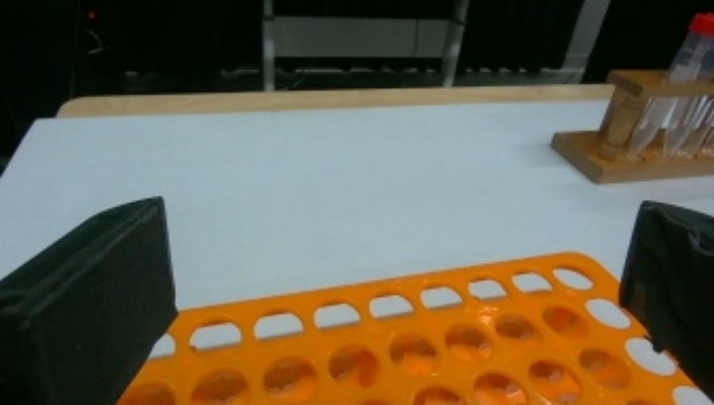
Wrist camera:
Measured from the camera, the point at (581, 32) is 2.61m away.
The point at (662, 3) has a depth from the camera of 1.26m.
The camera sees the point at (233, 275) at a depth of 0.26m.
The depth of the point at (343, 346) is 0.17m.
The point at (465, 106) appears at a camera distance of 0.50m.
